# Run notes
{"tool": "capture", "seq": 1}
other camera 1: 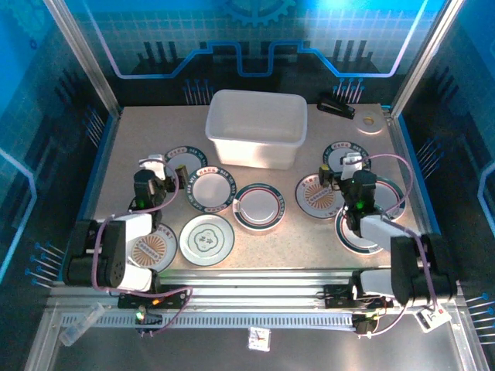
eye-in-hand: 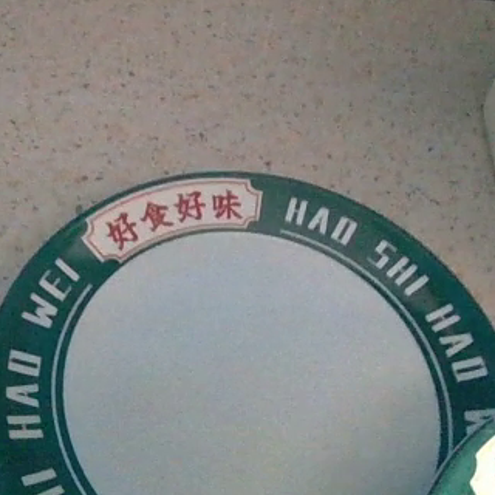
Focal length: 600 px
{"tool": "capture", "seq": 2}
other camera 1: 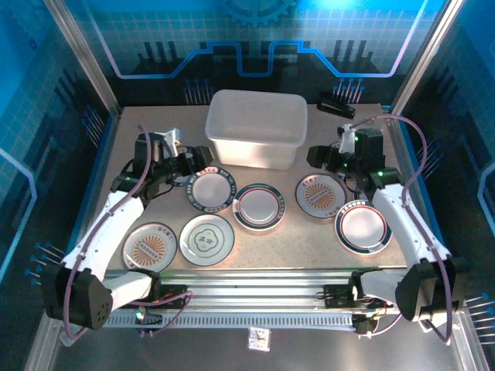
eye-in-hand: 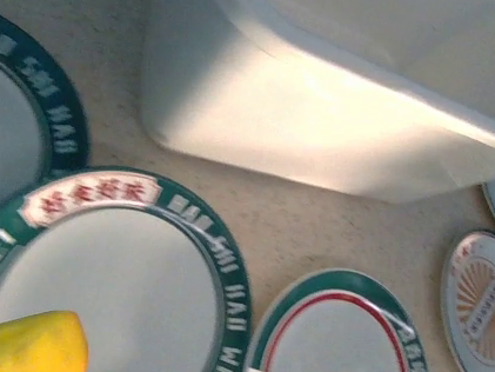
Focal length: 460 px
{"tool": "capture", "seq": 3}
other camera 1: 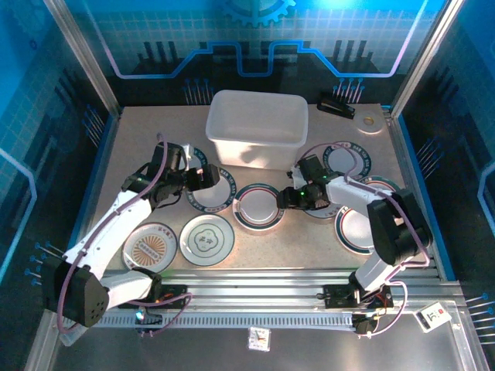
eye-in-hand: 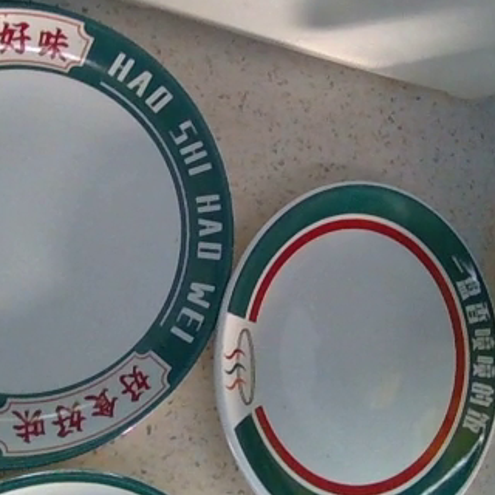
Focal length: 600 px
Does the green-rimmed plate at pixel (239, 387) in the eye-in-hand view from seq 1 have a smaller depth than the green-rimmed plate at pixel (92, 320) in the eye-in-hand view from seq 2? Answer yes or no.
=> yes
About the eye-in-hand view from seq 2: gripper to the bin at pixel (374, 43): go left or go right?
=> right
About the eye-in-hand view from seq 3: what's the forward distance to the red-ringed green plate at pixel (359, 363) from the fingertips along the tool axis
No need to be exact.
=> 0.18 metres
